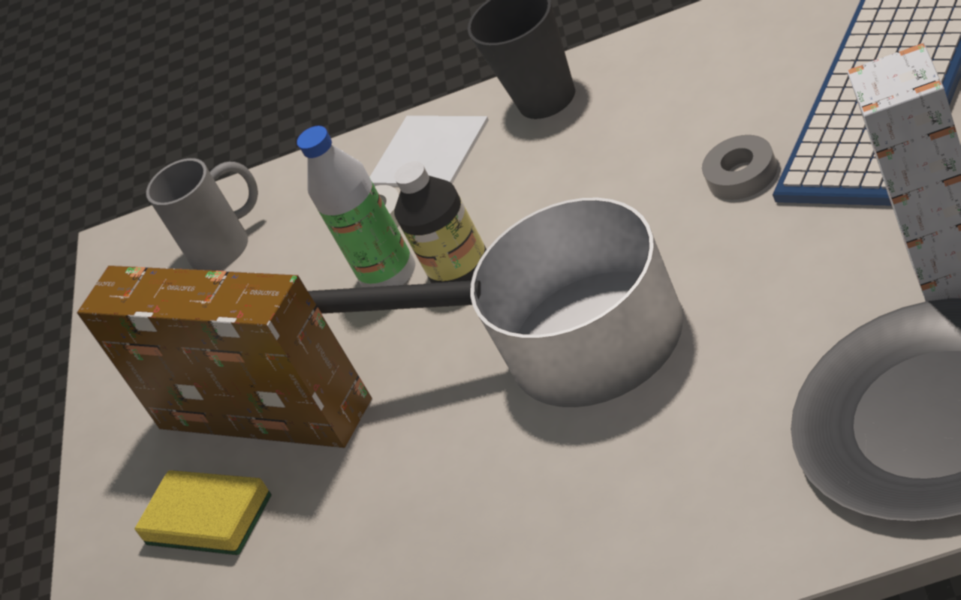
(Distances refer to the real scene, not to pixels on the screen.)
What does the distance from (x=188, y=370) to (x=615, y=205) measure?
1.376 ft

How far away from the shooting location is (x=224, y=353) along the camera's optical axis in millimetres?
1903

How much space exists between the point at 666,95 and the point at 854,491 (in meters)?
0.592

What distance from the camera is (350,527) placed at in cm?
187.1

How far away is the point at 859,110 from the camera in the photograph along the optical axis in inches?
78.09

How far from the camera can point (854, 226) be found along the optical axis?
1903mm

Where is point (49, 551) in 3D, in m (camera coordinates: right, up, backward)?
(-0.608, -0.356, -3.000)

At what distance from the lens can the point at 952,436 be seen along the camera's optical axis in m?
1.688

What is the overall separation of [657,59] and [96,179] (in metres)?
1.668

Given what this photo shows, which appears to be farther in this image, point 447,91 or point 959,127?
point 447,91

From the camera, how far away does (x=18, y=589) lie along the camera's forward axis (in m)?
2.969

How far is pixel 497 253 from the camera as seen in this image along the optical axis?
1924 millimetres

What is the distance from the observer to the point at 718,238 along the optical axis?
6.423 feet

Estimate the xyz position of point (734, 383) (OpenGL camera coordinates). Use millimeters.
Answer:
(218, -72, -1822)

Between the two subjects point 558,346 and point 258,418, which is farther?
point 258,418

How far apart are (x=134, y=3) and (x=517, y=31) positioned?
1955mm

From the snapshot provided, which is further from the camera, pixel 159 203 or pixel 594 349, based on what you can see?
pixel 159 203

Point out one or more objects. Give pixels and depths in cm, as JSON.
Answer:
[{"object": "cup", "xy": [525, 54], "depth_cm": 211.4}, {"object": "sponge", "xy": [203, 512], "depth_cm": 191.7}]
